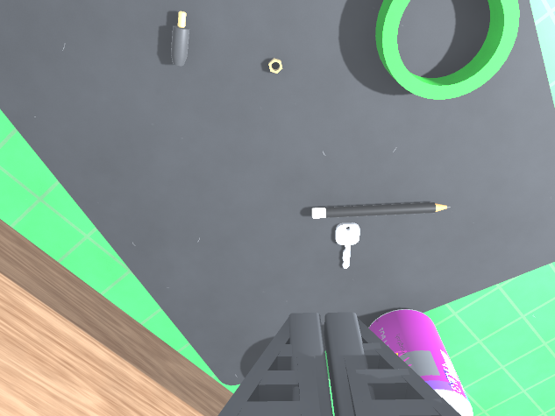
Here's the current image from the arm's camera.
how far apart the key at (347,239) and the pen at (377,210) Close to 4.1 centimetres.
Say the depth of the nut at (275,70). Depth: 37.5 centimetres.
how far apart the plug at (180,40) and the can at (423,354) I get 33.4 centimetres.
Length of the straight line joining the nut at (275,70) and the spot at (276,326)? Around 26.2 centimetres.
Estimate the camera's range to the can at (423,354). Maybe 43.6 centimetres.
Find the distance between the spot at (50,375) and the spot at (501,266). Best guess: 58.1 centimetres.
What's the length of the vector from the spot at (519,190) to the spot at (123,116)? The distance is about 34.9 centimetres.
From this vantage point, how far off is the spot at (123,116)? That's 39.3 centimetres.
